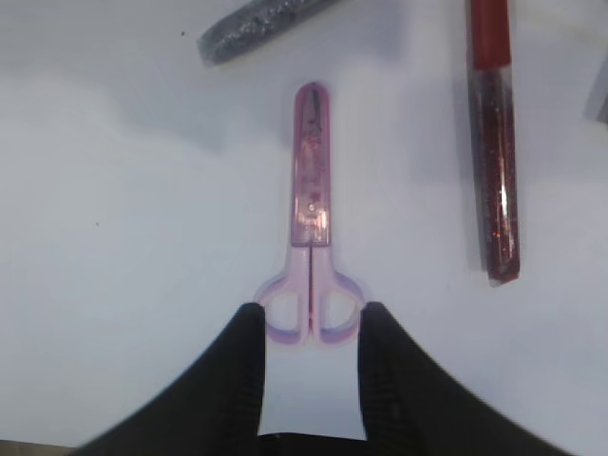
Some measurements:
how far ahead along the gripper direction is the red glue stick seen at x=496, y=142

About 88 millimeters.

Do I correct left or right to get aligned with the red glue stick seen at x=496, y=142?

Right, that's it.

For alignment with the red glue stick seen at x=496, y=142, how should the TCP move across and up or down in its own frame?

It's 75 millimeters right and 31 millimeters up in the gripper's frame.

